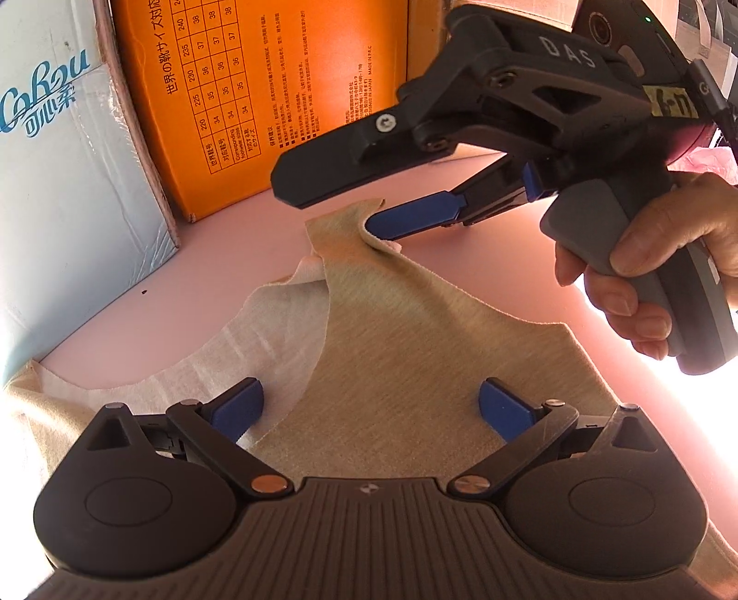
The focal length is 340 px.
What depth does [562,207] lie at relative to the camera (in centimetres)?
11.3

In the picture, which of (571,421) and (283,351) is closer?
(571,421)

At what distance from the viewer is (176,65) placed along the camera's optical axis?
14.3 cm

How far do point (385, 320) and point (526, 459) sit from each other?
10.8 centimetres

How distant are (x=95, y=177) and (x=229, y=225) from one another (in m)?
0.105

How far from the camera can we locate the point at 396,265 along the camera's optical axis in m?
0.186

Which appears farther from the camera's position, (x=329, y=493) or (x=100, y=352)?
(x=100, y=352)

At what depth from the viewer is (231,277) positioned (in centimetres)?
19.3

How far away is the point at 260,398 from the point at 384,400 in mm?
51

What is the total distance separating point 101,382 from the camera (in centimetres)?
14.6

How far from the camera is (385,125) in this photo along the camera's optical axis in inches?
3.28

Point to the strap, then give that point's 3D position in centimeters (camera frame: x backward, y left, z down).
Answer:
(350, 230), at (-20.7, 1.2, -4.3)

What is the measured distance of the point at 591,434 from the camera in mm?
78

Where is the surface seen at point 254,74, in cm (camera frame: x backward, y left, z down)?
(-17.8, 7.4, -14.5)

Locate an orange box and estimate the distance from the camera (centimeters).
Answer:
(258,93), 18.9 centimeters

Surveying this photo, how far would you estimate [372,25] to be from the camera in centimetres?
19.2

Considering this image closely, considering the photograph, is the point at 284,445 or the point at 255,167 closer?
the point at 284,445

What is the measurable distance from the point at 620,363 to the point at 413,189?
7.25 inches

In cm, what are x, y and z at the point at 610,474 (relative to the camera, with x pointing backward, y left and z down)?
(-5.3, -5.2, 3.7)
